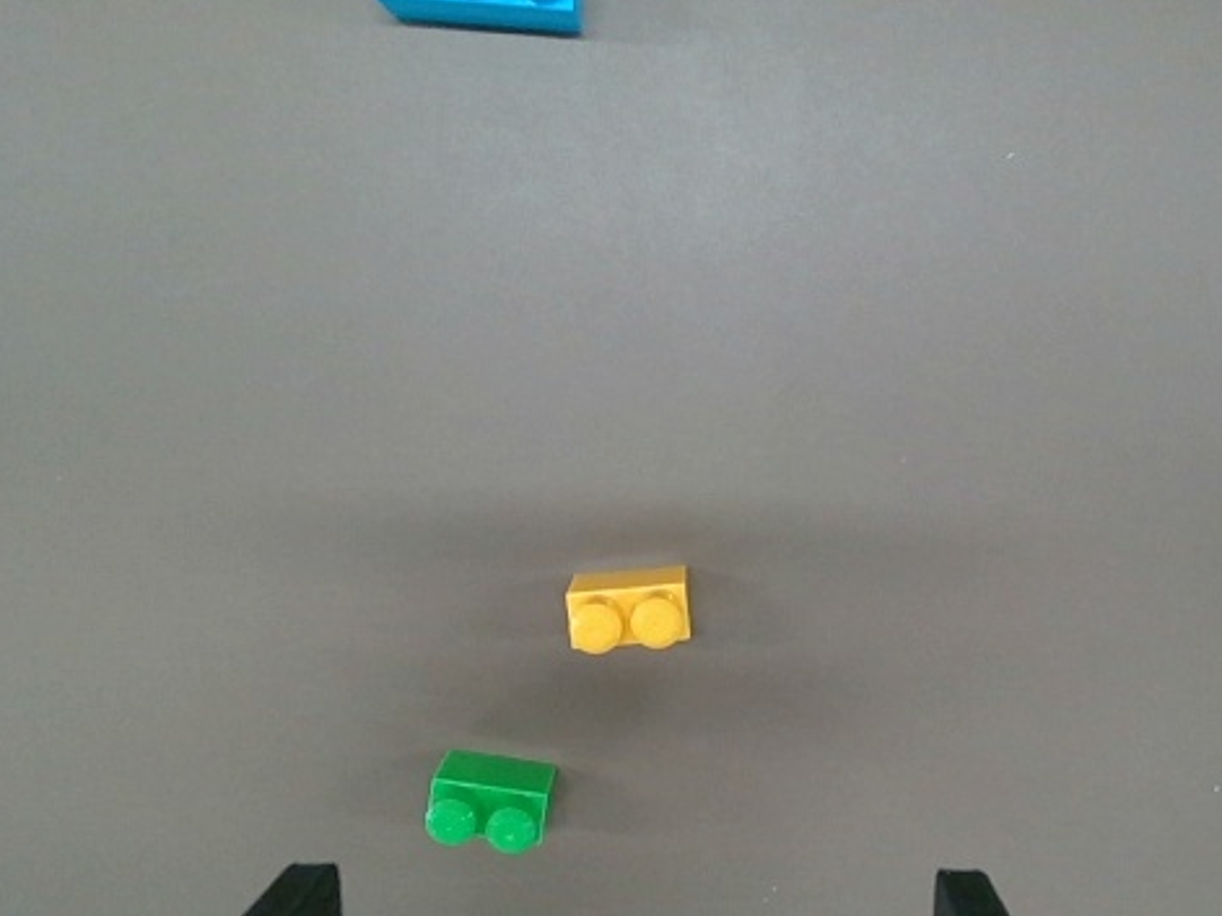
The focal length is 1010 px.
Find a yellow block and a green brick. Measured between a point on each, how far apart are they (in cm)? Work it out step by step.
Yellow block: at (621, 605), depth ≈ 51.3 cm
Green brick: at (486, 797), depth ≈ 53.2 cm
Offset across the image ≈ 12.7 cm
Depth offset = 53.2 - 51.3 = 1.9 cm
Distance = sqrt(offset across the image^2 + depth offset^2) = sqrt(12.7^2 + 1.9^2) = 12.8 cm
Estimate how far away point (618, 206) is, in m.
0.515
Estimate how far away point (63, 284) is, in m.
0.514
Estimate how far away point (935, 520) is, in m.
0.551
